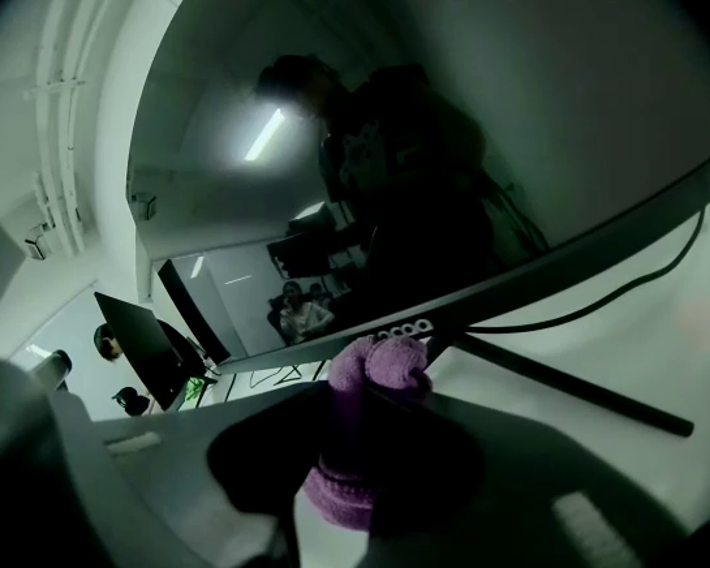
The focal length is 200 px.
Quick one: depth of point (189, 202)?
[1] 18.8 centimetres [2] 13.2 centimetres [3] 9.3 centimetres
2
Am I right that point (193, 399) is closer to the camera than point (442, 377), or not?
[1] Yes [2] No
2
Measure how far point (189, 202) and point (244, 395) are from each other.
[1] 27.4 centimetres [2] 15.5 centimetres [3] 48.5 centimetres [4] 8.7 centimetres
3
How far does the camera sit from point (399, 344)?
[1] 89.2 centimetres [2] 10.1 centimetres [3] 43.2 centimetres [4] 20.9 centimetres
2
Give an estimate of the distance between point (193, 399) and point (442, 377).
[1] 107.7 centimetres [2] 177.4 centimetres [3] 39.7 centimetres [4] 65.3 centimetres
1
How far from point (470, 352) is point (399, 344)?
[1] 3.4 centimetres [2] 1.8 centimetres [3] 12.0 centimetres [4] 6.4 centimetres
3
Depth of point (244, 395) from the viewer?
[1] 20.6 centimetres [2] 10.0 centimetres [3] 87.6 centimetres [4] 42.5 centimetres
4
